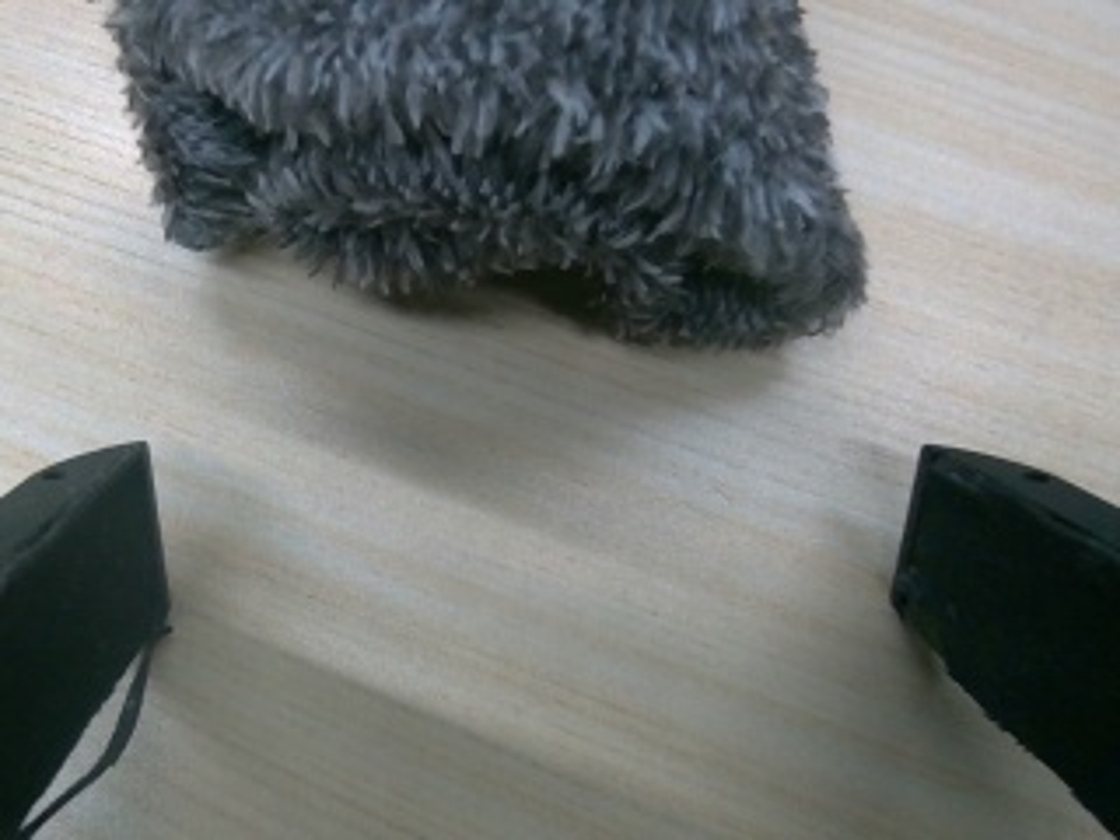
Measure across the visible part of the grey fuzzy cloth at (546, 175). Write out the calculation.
Real span ≈ 7.1 cm
Edges: (152, 175), (834, 175)
Span in the image = 834 − 152 = 682 px
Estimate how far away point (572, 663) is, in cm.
9.4
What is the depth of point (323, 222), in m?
0.079
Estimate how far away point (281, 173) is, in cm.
7.4
